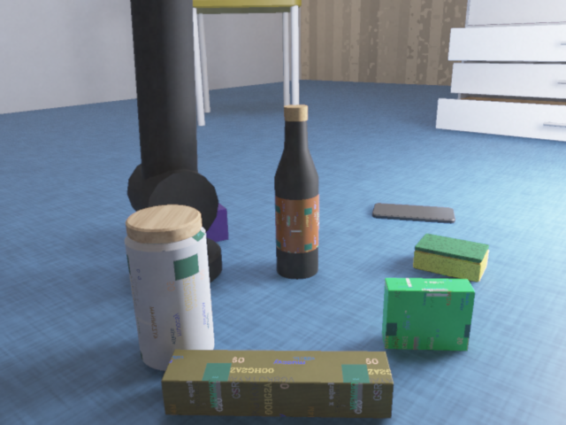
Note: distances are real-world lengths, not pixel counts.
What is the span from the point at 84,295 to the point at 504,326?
520 mm

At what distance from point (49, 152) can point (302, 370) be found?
1.325m

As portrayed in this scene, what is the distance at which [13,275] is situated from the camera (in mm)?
685

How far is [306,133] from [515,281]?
34.3 cm

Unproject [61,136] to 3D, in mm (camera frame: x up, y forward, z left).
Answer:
(273, 1724, 801)

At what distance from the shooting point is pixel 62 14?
8.117 ft

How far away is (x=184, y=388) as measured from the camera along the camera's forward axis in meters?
0.411

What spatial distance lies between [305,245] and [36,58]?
7.689ft

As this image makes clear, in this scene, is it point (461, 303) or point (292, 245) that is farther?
point (292, 245)

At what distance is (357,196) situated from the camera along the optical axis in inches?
39.47

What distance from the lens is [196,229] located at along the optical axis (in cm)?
44.8

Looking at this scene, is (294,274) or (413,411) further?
(294,274)

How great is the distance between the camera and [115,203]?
3.245ft

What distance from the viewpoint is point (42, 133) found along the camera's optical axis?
1802mm

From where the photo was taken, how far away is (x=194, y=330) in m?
0.466

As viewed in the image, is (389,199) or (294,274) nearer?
(294,274)

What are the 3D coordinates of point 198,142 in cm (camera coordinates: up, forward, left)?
(23.3, 158.2, 28.0)

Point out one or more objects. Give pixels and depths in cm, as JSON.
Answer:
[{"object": "box", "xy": [427, 313], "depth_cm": 48.8}, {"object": "jar", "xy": [169, 282], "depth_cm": 43.8}, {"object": "phone", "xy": [414, 212], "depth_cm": 87.5}, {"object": "sponge", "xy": [451, 257], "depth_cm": 64.5}]
